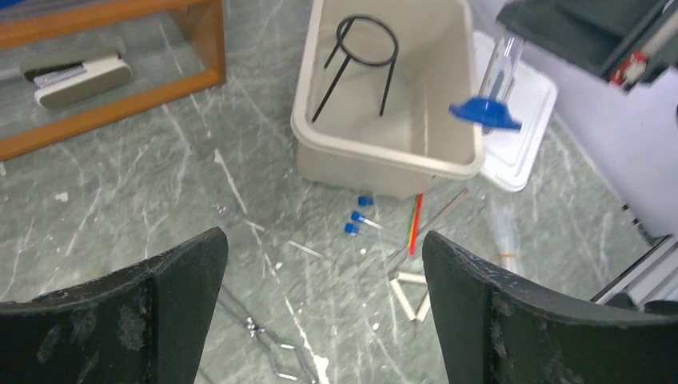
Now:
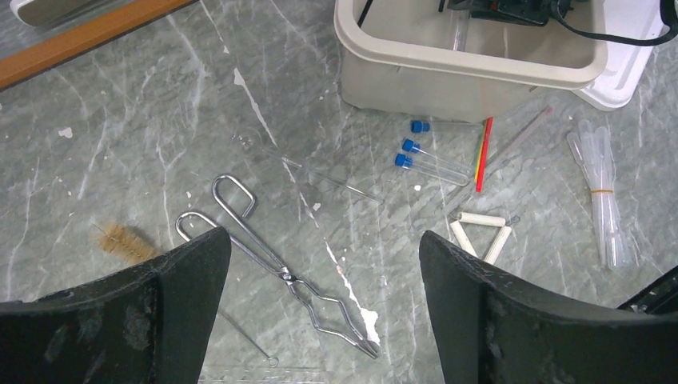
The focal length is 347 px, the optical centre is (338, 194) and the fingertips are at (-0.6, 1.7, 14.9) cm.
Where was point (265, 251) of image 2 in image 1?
[233, 303]
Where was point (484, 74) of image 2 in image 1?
[404, 167]
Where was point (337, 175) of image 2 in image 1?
[297, 239]
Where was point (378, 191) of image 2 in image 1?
[331, 253]
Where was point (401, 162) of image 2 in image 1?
[350, 230]
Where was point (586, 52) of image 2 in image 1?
[471, 154]
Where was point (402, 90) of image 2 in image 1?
[348, 172]
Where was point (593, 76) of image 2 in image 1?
[475, 170]
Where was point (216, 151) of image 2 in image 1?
[195, 216]
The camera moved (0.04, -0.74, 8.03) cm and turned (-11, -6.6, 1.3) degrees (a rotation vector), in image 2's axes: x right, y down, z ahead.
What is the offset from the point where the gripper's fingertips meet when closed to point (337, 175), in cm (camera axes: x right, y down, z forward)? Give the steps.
In image 1: (297, 239)
Lens distortion: small
With the camera's turn undone = (297, 239) rotated by (11, 6.6, -1.3) degrees = (338, 172)
Shift in y = 172 - 175 = -3 px, too small to triangulate
Estimated depth: about 37.0 cm
Right of the camera = (x - centre x) * depth / focal length = (337 - 338) * 37.0 / 347 = -0.1 cm
Down from the camera = (y - centre y) * depth / focal length = (175 - 194) * 37.0 / 347 = -2.0 cm
From the fingertips = (right, down, depth) - fingertips = (-0.1, -2.0, 37.0) - (-0.6, 1.7, 14.9) = (0.5, -3.7, 22.1) cm
Between the fingers? no
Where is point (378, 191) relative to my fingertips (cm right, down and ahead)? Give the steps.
In image 1: (331, 253)
Lens distortion: small
With the camera's turn undone = (331, 253) rotated by (11, 6.6, -1.3) degrees = (372, 186)
Shift in x = 372 - 378 = -6 px, too small to triangulate
Estimated depth: about 37.3 cm
Right of the camera = (x - centre x) * depth / focal length = (378 - 338) * 37.3 / 347 = 4.3 cm
Down from the camera = (y - centre y) * depth / focal length = (191 - 194) * 37.3 / 347 = -0.3 cm
From the fingertips = (right, down, depth) - fingertips = (4.3, -0.3, 37.3) - (-0.6, 1.7, 14.9) = (4.9, -2.0, 22.4) cm
Between the fingers? no
